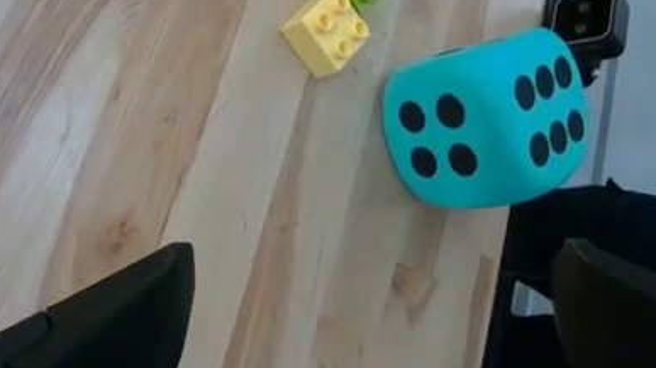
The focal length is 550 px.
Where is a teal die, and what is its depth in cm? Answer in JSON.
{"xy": [487, 116], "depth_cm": 25.5}
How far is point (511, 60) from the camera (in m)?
0.260
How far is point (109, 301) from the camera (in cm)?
7.8
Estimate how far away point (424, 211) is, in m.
0.331
